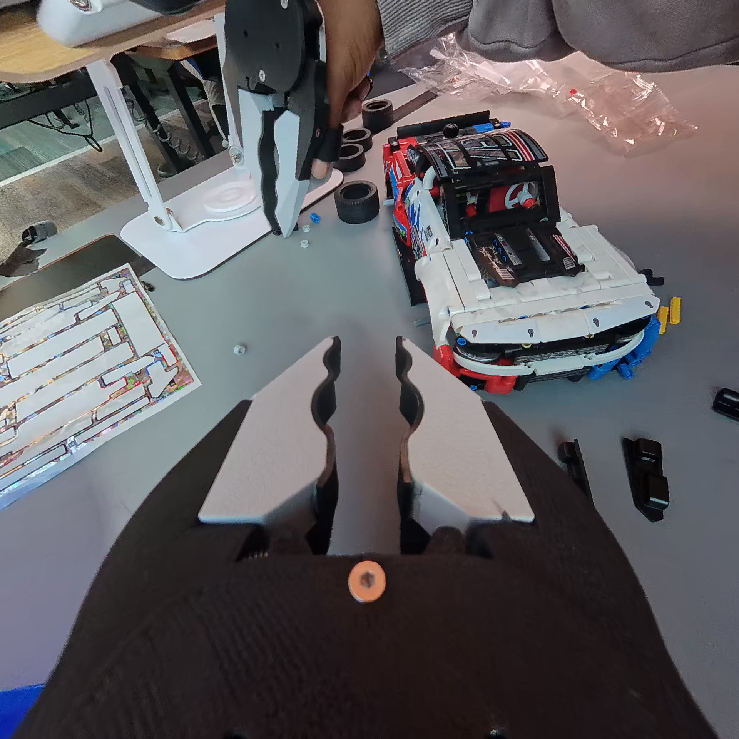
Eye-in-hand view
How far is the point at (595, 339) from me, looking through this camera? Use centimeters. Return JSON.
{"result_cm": 16.1}

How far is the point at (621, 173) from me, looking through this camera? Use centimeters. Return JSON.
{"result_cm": 30.2}

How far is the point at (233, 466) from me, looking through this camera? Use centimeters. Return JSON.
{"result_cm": 7.4}

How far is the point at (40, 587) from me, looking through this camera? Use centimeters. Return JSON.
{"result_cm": 15.8}

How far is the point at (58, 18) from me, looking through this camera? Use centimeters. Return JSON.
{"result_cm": 16.1}

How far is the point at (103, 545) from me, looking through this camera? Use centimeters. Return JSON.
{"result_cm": 16.6}

